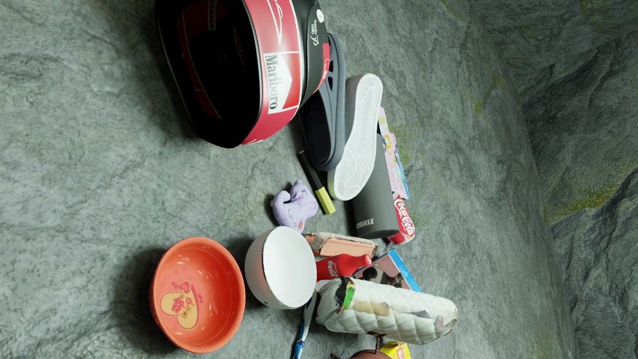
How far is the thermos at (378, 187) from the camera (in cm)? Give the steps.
Opposite edges: (377, 133), (395, 233)
Real size across the view ≈ 20.6 cm
Size in pixels = sqrt((395 - 377)^2 + (233 - 133)^2) = 102 px
Focal length ≈ 460 px
Depth = focal length * real size / size in pixels = 460 * 20.6 / 102 = 92.9 cm
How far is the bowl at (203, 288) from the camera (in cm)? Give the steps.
Opposite edges: (197, 236), (197, 353)
Real size across the view ≈ 13.5 cm
Size in pixels = 353 - 236 = 117 px
Depth = focal length * real size / size in pixels = 460 * 13.5 / 117 = 53.1 cm
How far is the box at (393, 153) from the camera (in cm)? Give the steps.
Opposite edges: (380, 106), (402, 198)
Real size across the view ≈ 22.5 cm
Size in pixels = sqrt((402 - 380)^2 + (198 - 106)^2) = 95 px
Depth = focal length * real size / size in pixels = 460 * 22.5 / 95 = 108.9 cm
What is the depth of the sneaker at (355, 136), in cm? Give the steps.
Opposite edges: (371, 73), (344, 201)
Real size across the view ≈ 25.0 cm
Size in pixels = sqrt((371 - 344)^2 + (201 - 73)^2) = 131 px
Depth = focal length * real size / size in pixels = 460 * 25.0 / 131 = 87.8 cm
